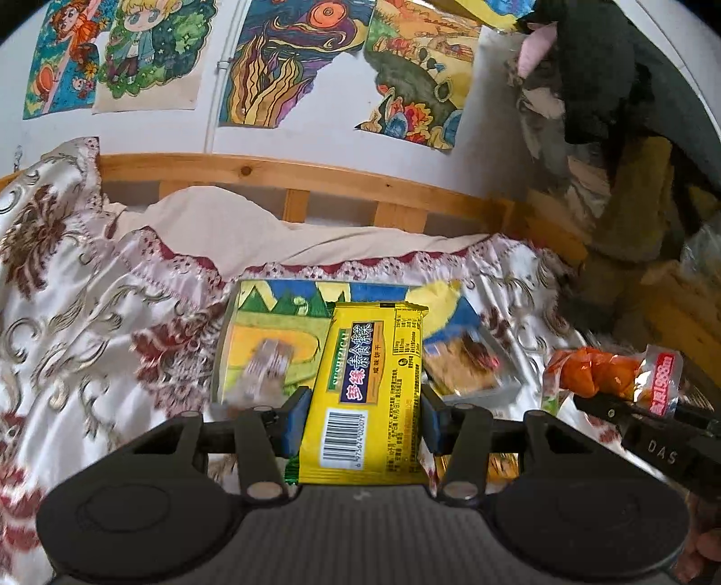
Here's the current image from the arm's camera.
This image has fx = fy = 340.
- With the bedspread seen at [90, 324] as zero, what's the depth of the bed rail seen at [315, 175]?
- 12.7in
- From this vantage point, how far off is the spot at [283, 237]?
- 22.8in
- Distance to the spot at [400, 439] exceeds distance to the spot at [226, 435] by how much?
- 1.5in
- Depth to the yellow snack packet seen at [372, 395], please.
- 5.5in
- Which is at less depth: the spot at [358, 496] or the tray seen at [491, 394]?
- The spot at [358, 496]
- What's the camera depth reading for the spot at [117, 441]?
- 8.5in
